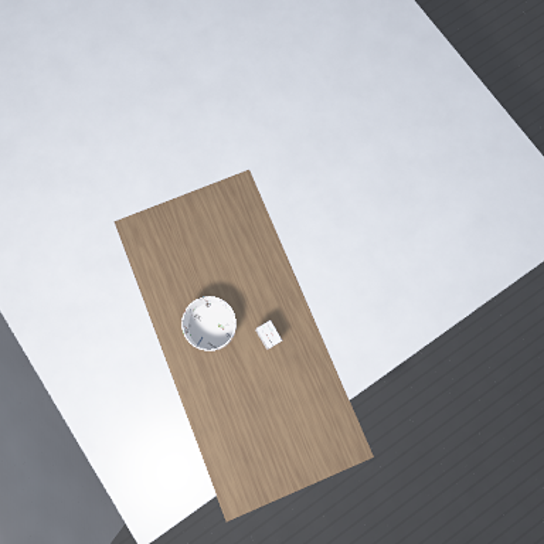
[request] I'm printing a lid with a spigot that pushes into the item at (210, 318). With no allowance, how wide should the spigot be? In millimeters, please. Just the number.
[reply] 93
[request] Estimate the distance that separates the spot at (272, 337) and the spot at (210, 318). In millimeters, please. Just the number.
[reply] 141
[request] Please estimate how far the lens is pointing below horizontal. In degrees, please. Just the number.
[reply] 79
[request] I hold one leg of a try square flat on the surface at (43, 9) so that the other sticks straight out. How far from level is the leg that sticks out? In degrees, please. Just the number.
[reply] 90
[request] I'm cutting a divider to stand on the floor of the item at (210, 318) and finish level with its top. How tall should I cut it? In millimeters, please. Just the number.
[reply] 77
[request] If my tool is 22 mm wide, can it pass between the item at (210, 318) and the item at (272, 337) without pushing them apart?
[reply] yes
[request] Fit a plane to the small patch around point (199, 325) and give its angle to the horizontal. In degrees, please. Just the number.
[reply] 0
